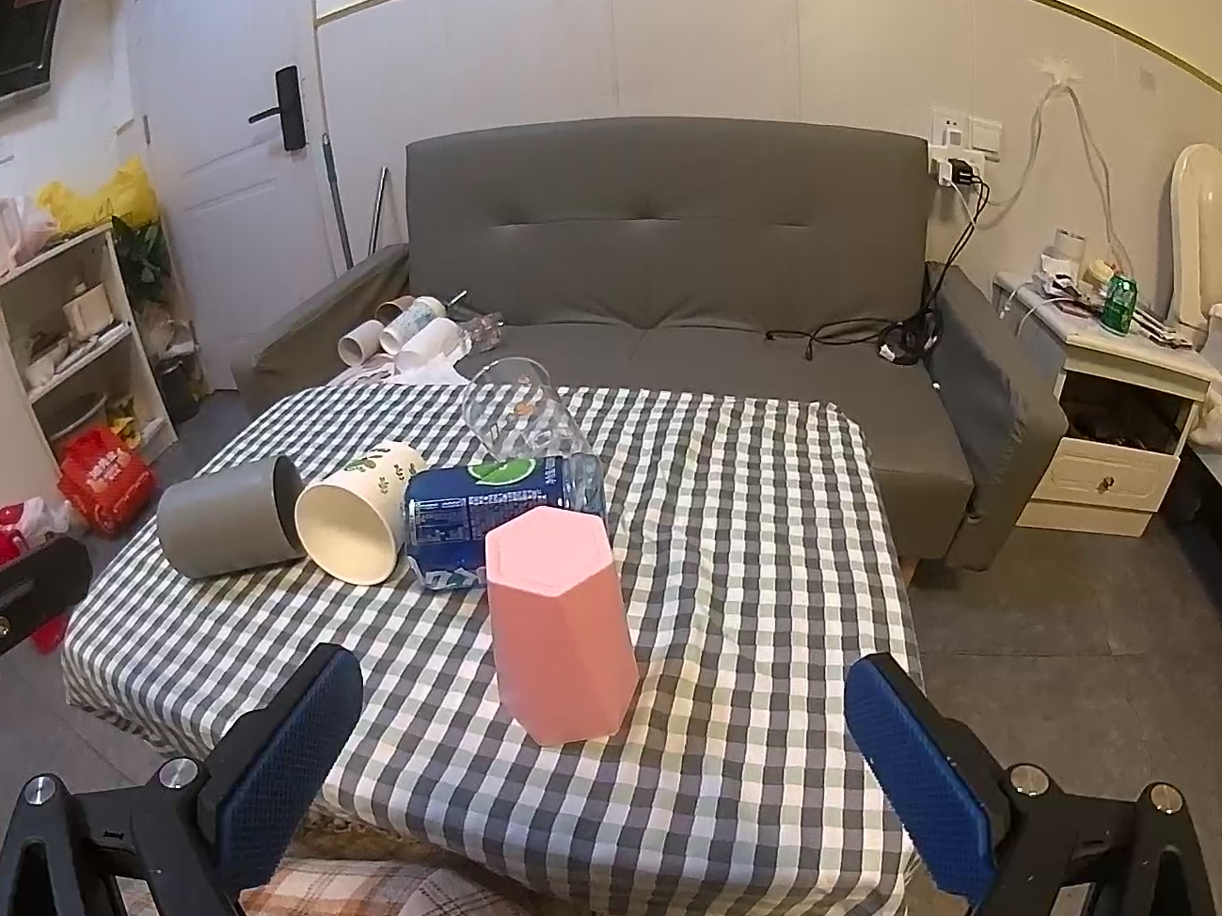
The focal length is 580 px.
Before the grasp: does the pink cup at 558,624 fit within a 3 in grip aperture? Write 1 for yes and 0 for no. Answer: 1
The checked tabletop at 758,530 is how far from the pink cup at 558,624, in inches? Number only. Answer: 7.6
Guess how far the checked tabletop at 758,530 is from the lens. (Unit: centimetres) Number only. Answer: 36.3
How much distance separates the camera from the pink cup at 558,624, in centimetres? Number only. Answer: 20.9
